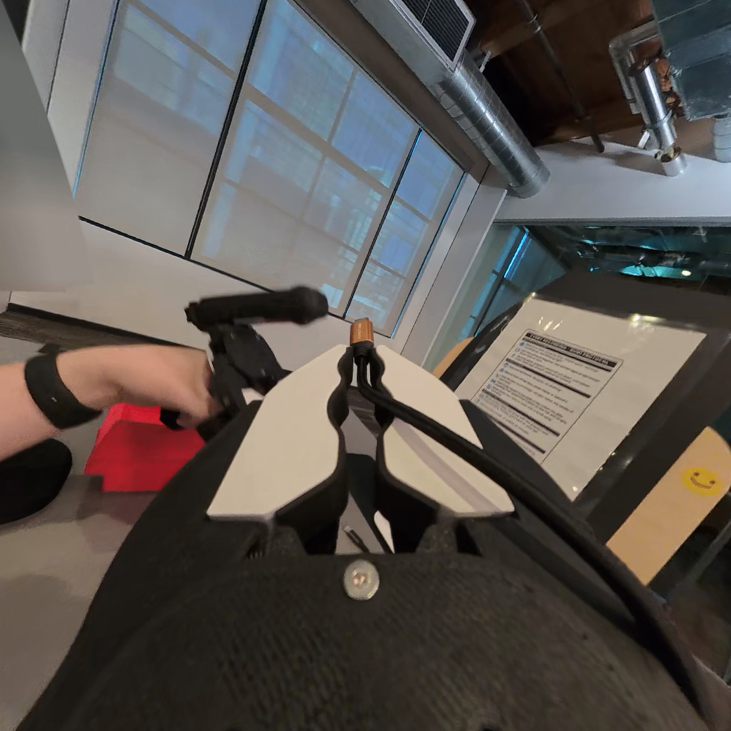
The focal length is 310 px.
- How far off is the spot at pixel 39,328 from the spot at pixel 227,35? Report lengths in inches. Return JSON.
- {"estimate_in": 94.2}
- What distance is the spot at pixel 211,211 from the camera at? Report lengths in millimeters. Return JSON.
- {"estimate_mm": 2479}
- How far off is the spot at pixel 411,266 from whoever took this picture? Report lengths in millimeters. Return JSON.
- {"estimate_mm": 3590}
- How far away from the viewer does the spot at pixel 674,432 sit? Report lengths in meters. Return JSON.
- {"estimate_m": 0.295}
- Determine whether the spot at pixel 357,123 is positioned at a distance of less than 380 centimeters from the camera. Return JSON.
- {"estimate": true}
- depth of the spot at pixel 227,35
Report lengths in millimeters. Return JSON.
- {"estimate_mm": 2151}
